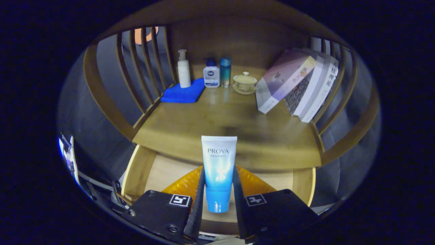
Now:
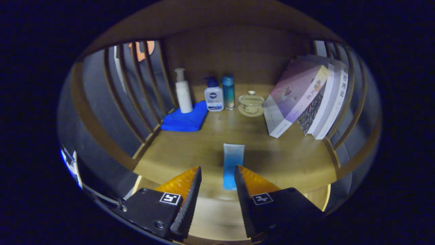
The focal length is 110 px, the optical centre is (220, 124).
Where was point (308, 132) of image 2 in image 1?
[295, 113]
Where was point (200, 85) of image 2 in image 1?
[200, 64]
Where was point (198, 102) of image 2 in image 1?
[196, 79]
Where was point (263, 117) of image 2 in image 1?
[255, 95]
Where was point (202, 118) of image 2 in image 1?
[199, 92]
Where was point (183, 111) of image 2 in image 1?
[182, 85]
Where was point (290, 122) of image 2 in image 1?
[277, 100]
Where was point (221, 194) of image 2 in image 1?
hidden
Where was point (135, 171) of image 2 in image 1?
[134, 140]
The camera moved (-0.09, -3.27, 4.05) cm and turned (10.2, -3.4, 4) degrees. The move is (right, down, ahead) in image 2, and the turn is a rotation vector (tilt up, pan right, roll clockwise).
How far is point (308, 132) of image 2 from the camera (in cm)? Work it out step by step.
Same point in image 1: (295, 113)
Lens distortion: too large to triangulate
Depth by eye ~ 23.2 cm
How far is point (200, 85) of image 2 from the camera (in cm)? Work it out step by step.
Same point in image 1: (200, 64)
Lens distortion: too large to triangulate
Depth by eye ~ 37.3 cm
